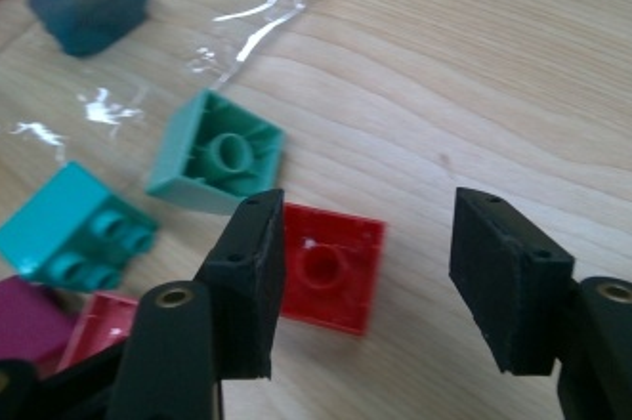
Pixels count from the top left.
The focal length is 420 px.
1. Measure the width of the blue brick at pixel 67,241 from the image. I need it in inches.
1.4
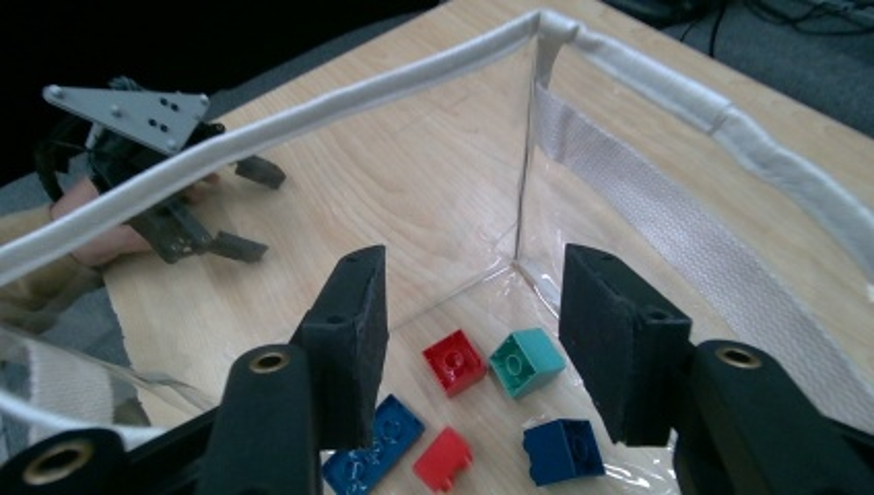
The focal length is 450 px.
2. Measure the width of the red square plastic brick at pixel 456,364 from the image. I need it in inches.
1.2
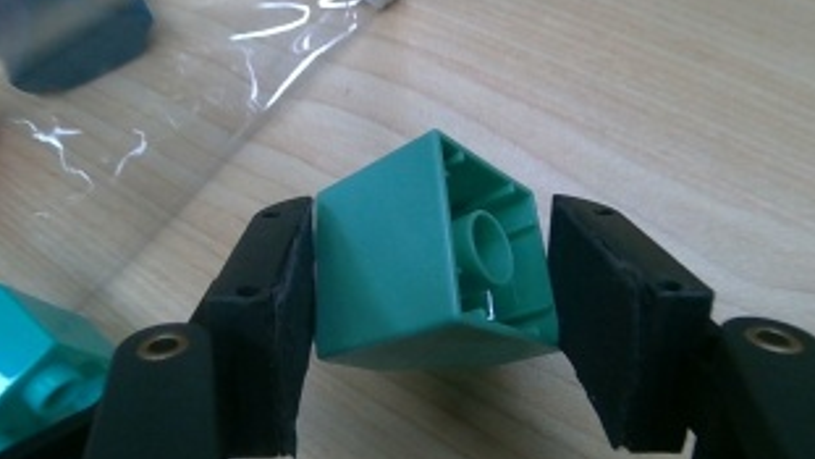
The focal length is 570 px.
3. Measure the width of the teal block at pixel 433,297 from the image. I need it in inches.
1.5
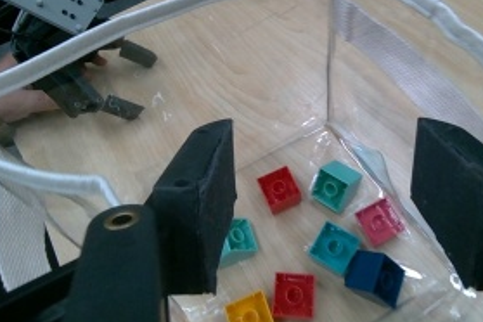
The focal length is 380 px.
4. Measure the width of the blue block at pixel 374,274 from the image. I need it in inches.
1.6
